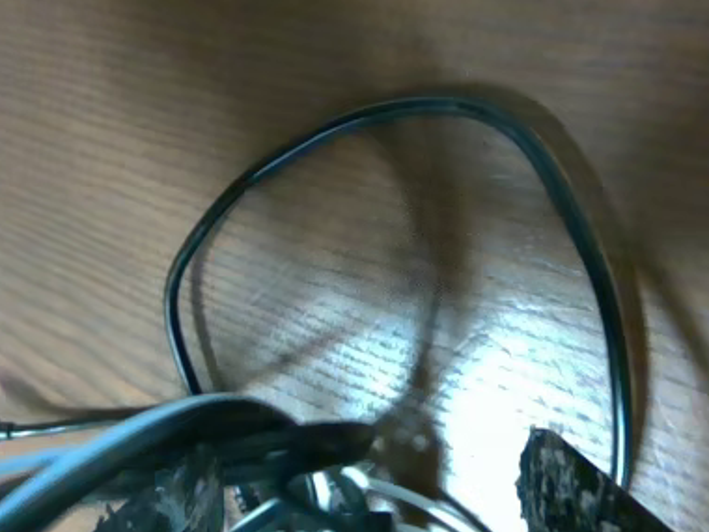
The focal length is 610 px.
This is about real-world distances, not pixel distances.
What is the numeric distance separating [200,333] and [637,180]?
0.128m

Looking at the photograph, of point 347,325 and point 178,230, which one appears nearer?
point 347,325

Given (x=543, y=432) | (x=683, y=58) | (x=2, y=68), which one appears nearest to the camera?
(x=683, y=58)

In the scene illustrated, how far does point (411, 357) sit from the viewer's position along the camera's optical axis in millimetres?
155

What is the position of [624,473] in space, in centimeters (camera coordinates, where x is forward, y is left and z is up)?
(13.5, -6.1, -4.7)

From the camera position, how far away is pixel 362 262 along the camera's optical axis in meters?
0.157

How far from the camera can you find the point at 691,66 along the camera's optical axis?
11.9cm

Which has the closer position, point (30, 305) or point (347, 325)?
point (347, 325)

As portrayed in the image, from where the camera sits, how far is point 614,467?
13.6cm

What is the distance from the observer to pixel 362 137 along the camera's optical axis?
15.2cm

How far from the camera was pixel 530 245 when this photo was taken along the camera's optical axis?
0.452 feet

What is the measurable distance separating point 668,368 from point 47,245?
19.5 cm

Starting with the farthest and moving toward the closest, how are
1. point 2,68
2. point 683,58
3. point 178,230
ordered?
point 2,68, point 178,230, point 683,58

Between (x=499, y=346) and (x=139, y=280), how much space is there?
11.5cm

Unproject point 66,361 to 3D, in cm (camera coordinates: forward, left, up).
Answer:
(21.6, 10.3, -3.4)

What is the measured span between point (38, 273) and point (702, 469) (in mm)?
211

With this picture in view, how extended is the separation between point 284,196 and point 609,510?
0.381ft

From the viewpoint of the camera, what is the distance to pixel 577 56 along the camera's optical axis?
128 mm

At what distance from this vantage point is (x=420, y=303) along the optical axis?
0.152 m

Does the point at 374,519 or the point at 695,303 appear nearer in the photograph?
the point at 695,303

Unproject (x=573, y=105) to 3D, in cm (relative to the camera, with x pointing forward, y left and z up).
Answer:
(12.9, -4.7, 3.4)

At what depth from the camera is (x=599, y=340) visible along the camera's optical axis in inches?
5.28

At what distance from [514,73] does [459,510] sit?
0.357ft
